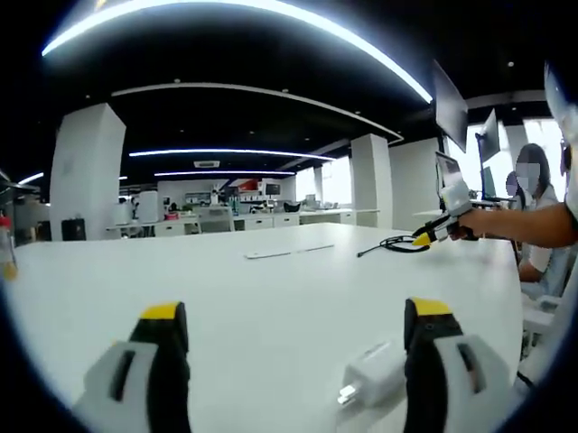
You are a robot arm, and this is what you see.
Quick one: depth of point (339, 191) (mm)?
About 6121 mm.
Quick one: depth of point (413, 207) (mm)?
About 4736 mm.
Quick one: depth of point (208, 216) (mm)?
About 2047 mm.
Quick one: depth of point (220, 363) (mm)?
About 131 mm.
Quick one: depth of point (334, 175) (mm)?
About 6156 mm.
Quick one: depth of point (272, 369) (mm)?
About 131 mm.
